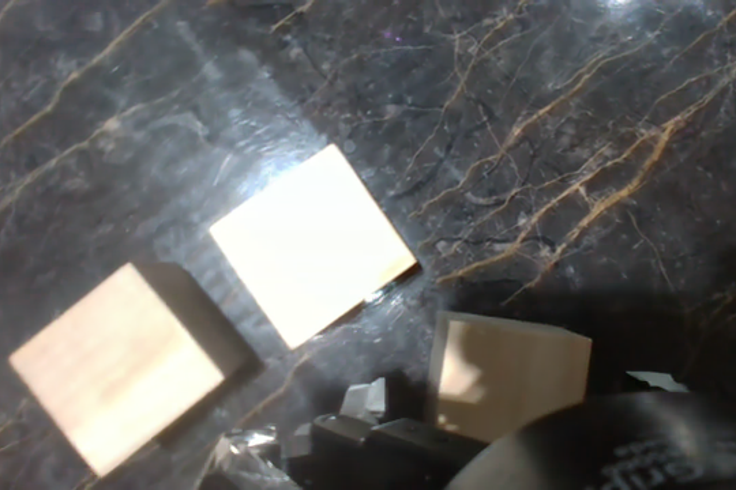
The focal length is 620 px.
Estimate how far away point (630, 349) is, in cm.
25.3
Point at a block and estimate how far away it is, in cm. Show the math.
Location: (126, 361)
Edges: (53, 418), (207, 297)
Size in the image = √((207 − 53)² + (418 − 297)²) = 196 px
Actual size ≈ 6.6 cm
Distance = focal length × actual size / size in the image = 620 × 6.6 / 196 = 20.9 cm
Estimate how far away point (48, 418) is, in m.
0.24
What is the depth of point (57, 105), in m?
0.25
